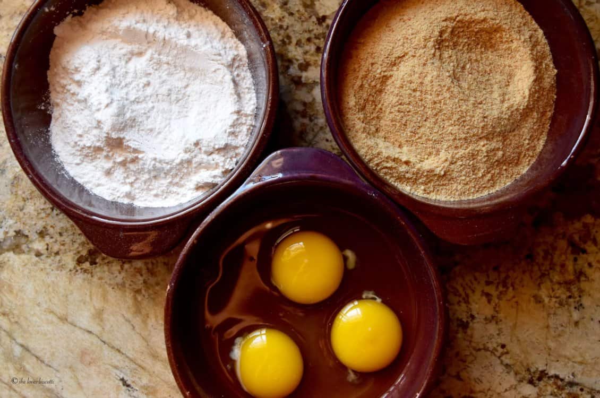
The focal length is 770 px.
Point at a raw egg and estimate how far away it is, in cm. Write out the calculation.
Pixel: (366, 336)
Endpoints: (365, 371), (367, 300)
Size in the image = sqrt((367 - 365)^2 + (371 - 300)^2) = 71 px
Actual size ≈ 3.7 cm
Distance = focal length * actual size / size in the image = 770 * 3.7 / 71 = 40.1 cm
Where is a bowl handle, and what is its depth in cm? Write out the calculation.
Pixel: (302, 166)
Endpoints: (252, 172), (349, 165)
Size in the image = sqrt((349 - 252)^2 + (172 - 165)^2) = 97 px
Actual size ≈ 4.9 cm
Distance = focal length * actual size / size in the image = 770 * 4.9 / 97 = 38.9 cm
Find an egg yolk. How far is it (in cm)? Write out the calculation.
Pixel: (307, 267)
Endpoints: (305, 303), (309, 231)
Size in the image = sqrt((309 - 305)^2 + (303 - 231)^2) = 72 px
Actual size ≈ 3.8 cm
Distance = focal length * actual size / size in the image = 770 * 3.8 / 72 = 40.6 cm
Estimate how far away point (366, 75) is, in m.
0.402
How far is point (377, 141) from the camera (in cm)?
40.0
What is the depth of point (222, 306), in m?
0.413
